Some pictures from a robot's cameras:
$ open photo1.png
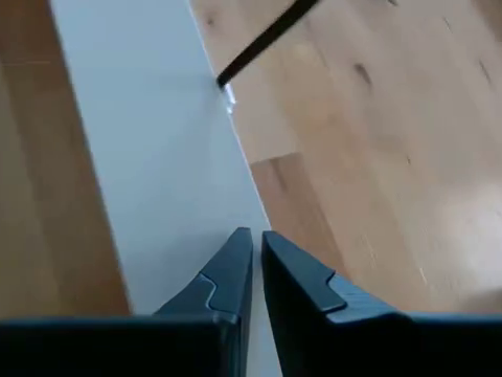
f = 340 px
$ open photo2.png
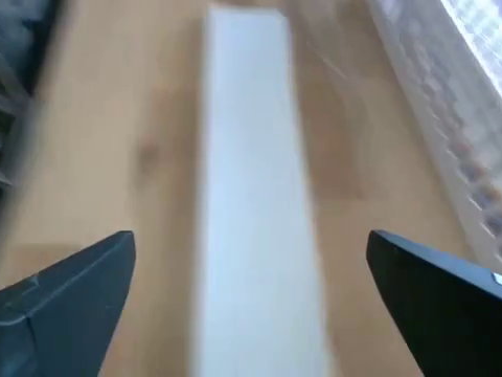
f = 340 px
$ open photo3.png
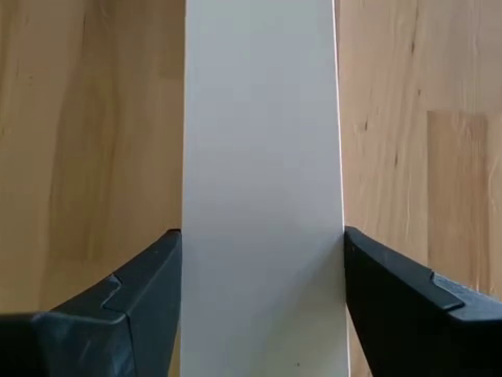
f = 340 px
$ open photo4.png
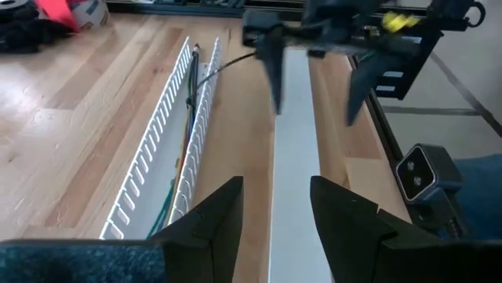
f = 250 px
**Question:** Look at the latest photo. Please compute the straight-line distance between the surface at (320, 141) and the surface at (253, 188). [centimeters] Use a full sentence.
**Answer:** distance from the surface at (320, 141) to the surface at (253, 188) is roughly 10.8 cm

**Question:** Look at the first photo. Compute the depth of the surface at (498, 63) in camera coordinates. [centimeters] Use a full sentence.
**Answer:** The distance between the lens and the surface at (498, 63) is 28.2 cm.

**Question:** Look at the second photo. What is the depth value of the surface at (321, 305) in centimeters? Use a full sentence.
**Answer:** The camera sees the surface at (321, 305) at a depth of 15.0 cm.

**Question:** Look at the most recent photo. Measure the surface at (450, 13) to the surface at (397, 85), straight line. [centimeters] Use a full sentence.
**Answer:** The real-world distance between the surface at (450, 13) and the surface at (397, 85) is approximately 17.3 cm.

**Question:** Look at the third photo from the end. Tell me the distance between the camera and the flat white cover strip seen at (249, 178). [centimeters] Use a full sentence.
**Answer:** The distance between the lens and the flat white cover strip seen at (249, 178) is 17.5 cm.

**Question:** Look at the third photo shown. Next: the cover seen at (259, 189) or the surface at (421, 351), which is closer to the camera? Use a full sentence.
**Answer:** When the cover seen at (259, 189) and the surface at (421, 351) are compared by distance to the camera, the closer is the surface at (421, 351).

